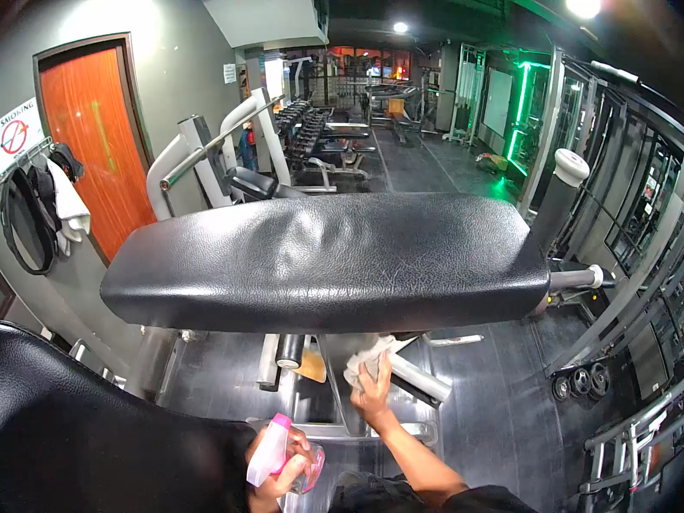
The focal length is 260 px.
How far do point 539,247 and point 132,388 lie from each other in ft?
1.619

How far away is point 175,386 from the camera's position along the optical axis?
1323mm

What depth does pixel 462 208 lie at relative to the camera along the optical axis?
0.268 m

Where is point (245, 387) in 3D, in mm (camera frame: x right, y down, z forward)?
(-593, 807, 1403)

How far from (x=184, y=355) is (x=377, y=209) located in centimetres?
187.2

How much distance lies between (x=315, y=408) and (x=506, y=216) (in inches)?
60.74

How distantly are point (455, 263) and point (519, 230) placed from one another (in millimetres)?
104

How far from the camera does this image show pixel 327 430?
1018mm

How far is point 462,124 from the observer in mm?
4672

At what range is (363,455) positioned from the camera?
1.044 m

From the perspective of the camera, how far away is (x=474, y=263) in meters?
0.219

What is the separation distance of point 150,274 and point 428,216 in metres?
0.309

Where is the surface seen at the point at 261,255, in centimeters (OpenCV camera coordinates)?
(-7.9, -0.2, 24.9)

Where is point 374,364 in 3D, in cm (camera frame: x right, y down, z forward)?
(5.5, 17.7, 40.6)

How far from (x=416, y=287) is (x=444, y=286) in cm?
2.5

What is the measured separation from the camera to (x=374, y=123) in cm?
514.3

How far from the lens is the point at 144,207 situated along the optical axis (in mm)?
1271

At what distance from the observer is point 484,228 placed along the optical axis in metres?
0.245
